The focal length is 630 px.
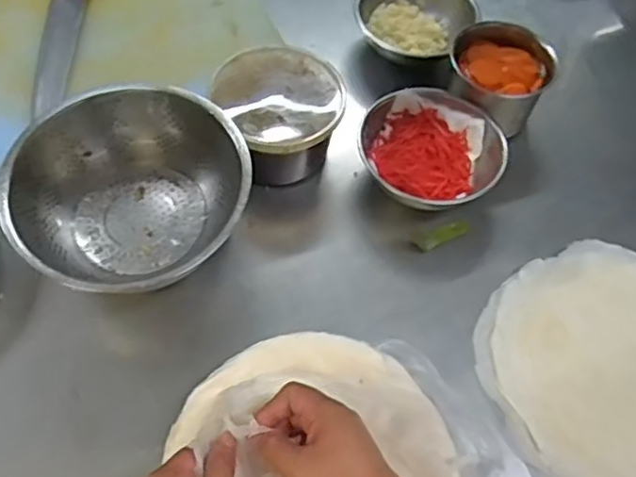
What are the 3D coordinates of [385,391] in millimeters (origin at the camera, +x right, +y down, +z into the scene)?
(59, 133, 558)

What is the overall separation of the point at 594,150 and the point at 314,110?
0.347m

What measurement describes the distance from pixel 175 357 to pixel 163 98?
0.854 feet

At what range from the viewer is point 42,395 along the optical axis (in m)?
0.582

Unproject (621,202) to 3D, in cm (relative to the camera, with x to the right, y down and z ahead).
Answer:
(35.2, -4.2, 76.1)

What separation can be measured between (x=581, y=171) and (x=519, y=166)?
0.264 ft

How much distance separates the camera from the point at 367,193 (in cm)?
73.4

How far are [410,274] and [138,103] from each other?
33.4 cm

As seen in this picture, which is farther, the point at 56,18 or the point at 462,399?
the point at 56,18

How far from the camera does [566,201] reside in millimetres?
755

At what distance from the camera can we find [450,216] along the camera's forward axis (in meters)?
0.705

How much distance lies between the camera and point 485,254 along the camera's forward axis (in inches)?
27.51

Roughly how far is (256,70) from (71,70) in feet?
0.768

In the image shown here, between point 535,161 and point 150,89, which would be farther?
point 535,161

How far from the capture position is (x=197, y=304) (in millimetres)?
646

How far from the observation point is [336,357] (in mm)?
571

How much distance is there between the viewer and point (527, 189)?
0.746m

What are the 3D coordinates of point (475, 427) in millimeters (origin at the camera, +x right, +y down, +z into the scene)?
(140, 169, 576)

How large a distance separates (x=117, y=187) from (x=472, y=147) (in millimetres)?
398

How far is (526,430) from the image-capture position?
1.948 ft

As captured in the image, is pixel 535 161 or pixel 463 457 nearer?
pixel 463 457

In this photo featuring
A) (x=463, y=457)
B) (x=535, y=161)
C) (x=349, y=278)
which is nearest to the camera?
(x=463, y=457)

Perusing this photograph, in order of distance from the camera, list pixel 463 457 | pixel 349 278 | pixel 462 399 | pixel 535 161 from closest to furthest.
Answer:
pixel 463 457
pixel 462 399
pixel 349 278
pixel 535 161
